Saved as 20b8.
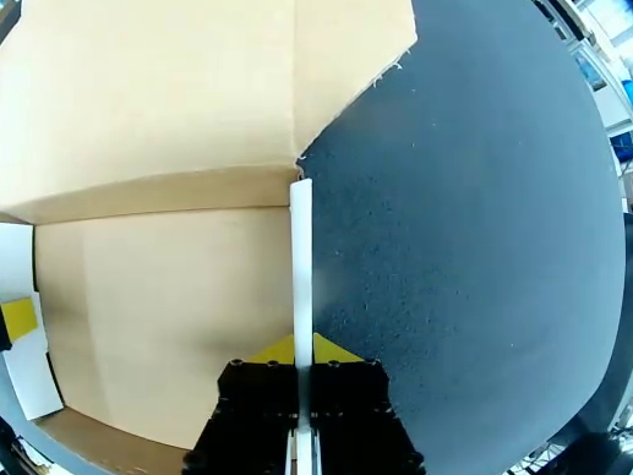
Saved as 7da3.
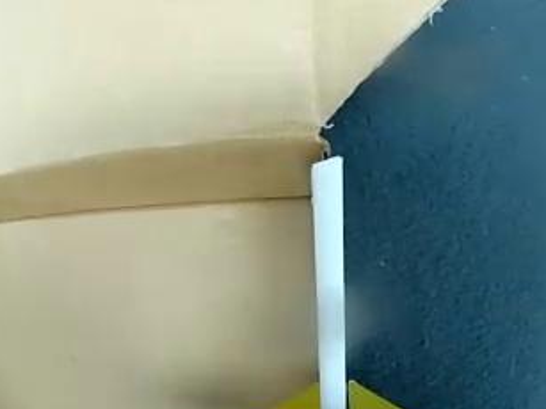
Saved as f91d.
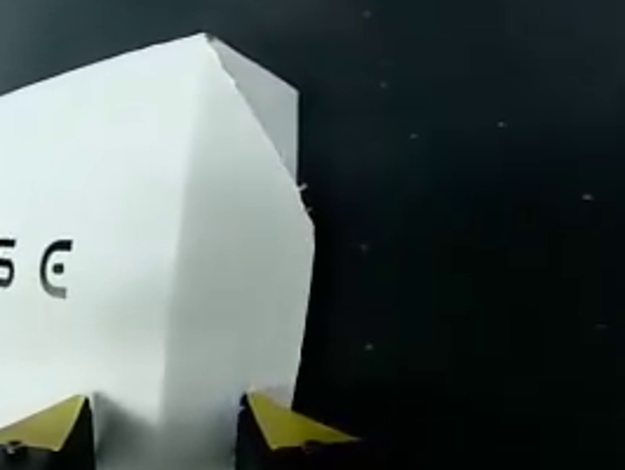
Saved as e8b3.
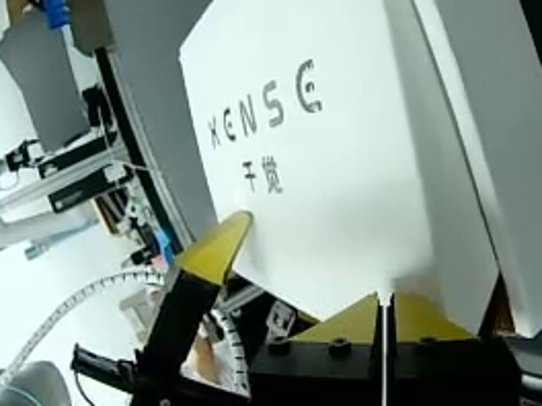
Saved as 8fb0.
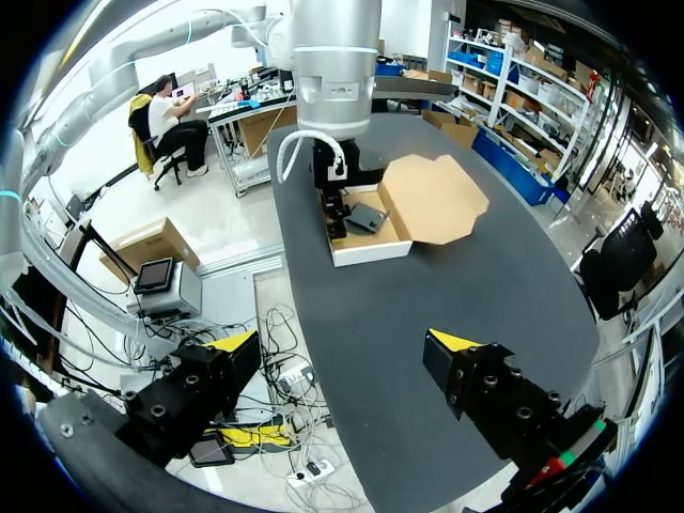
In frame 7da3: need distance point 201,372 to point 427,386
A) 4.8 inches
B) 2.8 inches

B

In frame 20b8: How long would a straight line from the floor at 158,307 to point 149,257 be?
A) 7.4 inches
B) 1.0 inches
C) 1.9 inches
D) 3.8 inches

B

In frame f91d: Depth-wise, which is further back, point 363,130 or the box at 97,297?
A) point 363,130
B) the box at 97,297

A

